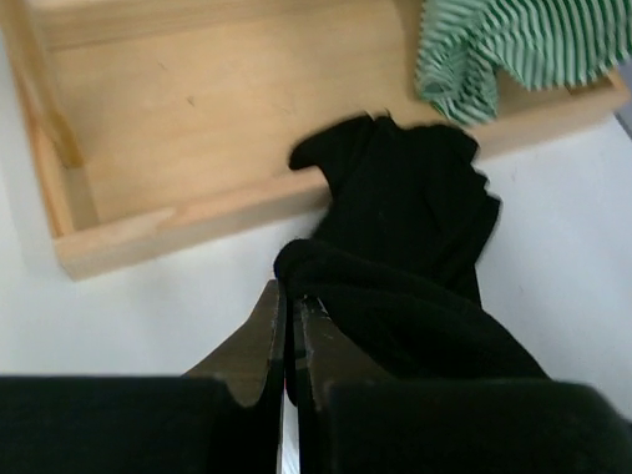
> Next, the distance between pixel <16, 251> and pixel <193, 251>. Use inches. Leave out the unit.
5.3
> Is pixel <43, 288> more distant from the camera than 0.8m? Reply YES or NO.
NO
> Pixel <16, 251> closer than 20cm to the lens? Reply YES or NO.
NO
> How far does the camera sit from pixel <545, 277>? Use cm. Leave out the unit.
46.3
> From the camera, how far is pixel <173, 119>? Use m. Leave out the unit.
0.434
